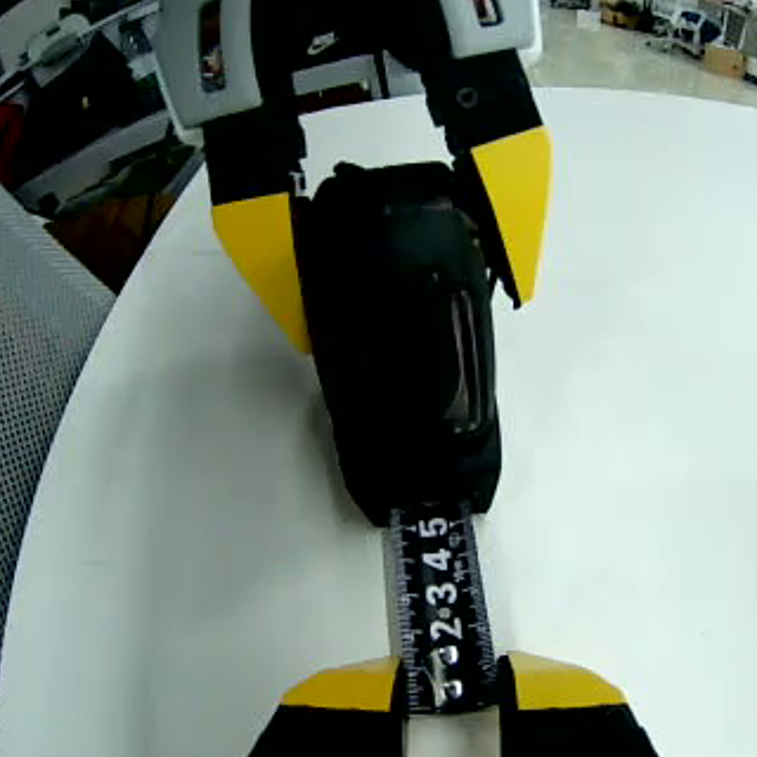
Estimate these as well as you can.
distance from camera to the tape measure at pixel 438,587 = 13 cm
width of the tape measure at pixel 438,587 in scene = 2 cm
